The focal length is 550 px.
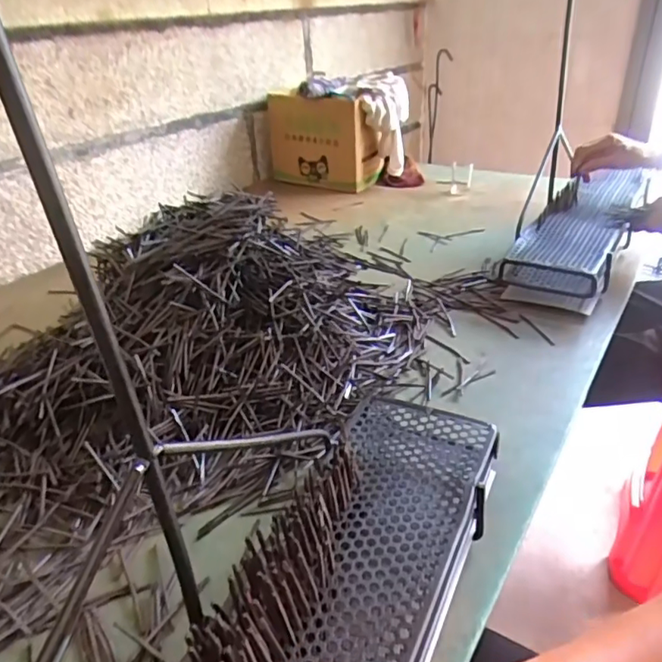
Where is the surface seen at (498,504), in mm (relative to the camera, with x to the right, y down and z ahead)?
(169, 176, 551)

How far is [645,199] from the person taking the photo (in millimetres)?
1240

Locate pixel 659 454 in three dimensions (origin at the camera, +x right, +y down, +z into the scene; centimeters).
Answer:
(79.7, 30.1, 132.4)

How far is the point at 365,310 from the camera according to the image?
889 mm

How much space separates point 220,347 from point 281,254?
18.9 centimetres

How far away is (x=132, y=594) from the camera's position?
50.2 cm

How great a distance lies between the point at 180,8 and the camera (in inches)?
49.85

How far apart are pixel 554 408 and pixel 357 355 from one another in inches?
10.64

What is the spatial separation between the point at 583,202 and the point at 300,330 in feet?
2.606

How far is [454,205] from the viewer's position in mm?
1444

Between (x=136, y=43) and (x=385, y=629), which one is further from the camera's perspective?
(x=136, y=43)

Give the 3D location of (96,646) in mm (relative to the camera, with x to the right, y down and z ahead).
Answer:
(-197, 264, 457)

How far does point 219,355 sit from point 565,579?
946 millimetres

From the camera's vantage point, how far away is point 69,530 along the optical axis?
558 mm

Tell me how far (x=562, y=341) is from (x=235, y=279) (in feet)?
1.661

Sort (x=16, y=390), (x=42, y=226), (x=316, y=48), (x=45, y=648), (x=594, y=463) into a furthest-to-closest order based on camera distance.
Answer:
(x=316, y=48) → (x=594, y=463) → (x=42, y=226) → (x=16, y=390) → (x=45, y=648)

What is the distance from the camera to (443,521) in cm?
46.0

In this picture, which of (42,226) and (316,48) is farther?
(316,48)

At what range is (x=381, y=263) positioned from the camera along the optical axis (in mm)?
1130

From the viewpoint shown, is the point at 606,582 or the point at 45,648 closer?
the point at 45,648

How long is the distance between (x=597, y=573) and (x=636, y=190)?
850 mm

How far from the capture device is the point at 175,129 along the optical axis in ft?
4.600

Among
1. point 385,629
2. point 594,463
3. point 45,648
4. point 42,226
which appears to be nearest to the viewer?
point 385,629
